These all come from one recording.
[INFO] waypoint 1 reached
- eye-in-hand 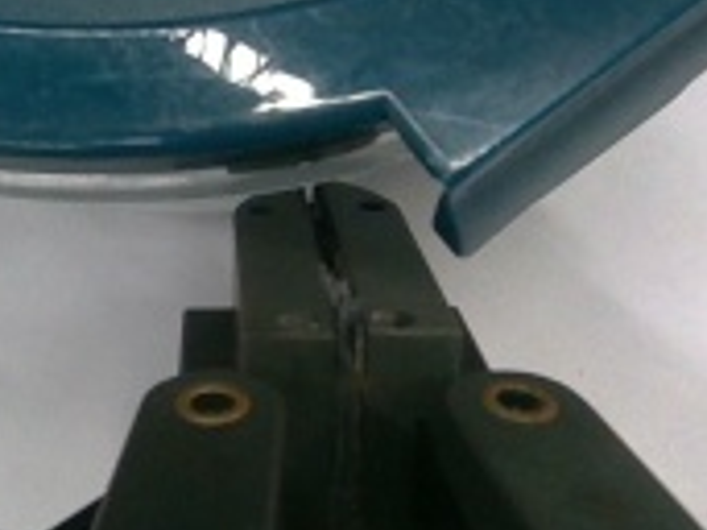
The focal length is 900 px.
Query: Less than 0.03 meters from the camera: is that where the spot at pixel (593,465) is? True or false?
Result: false
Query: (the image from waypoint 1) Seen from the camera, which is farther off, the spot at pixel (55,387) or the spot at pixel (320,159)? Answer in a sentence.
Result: The spot at pixel (55,387) is more distant.
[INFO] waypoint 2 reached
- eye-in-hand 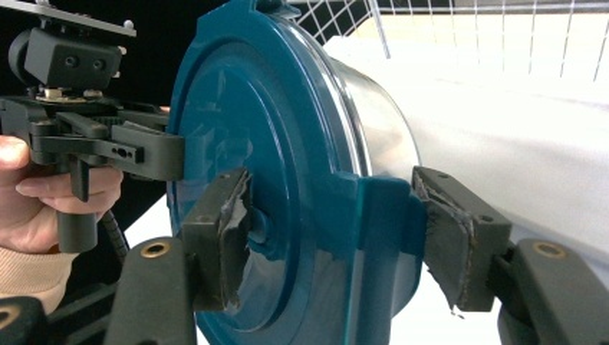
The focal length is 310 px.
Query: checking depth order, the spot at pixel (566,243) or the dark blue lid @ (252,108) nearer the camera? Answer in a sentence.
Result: The dark blue lid @ (252,108) is nearer the lens.
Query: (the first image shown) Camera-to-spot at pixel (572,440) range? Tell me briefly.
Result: Somewhere near 0.070 meters.
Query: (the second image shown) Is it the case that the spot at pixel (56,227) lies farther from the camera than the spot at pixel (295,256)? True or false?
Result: true
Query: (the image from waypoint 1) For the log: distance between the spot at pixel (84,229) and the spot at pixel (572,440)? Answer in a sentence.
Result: I get 0.085 meters.
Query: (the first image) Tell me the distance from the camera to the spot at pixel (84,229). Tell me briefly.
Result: Estimated at 0.131 meters.
